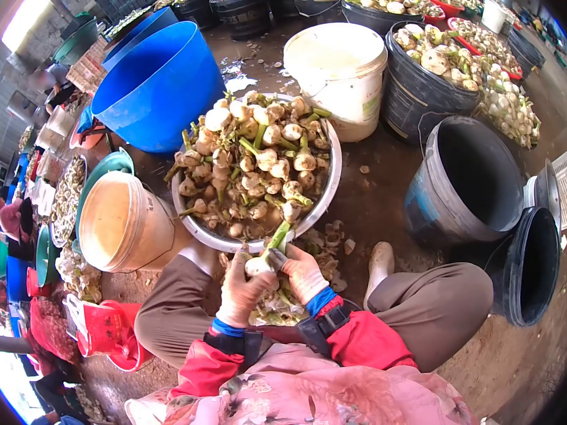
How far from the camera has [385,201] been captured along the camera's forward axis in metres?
0.728

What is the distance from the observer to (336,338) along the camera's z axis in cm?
30.8

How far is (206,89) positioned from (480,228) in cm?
93.2

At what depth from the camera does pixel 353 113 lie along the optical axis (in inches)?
24.42

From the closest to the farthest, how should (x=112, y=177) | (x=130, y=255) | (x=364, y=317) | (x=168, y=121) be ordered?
(x=364, y=317)
(x=130, y=255)
(x=112, y=177)
(x=168, y=121)

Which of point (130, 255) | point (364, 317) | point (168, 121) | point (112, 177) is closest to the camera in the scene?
point (364, 317)

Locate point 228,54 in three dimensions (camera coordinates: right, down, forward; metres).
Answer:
(-0.420, -1.215, 1.310)

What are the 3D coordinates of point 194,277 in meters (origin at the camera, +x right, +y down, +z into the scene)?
(-0.251, 0.186, 0.566)

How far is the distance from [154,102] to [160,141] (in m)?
0.224

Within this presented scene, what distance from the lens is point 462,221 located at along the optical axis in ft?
1.141

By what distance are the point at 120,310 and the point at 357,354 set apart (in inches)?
27.58

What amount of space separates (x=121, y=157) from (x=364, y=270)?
119.8cm

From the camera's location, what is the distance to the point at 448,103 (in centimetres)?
41.9

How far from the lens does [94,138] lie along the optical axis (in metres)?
1.124

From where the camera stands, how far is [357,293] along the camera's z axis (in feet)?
2.158

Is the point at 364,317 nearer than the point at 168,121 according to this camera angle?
Yes

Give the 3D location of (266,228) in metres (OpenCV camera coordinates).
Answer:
(-0.047, 0.044, 0.610)

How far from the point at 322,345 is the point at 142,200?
21.69 inches

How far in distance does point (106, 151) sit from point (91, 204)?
3.741 feet

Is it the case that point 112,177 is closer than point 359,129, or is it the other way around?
point 112,177

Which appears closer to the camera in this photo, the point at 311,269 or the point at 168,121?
the point at 311,269

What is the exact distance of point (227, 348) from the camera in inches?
12.54

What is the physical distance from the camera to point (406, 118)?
0.623 m
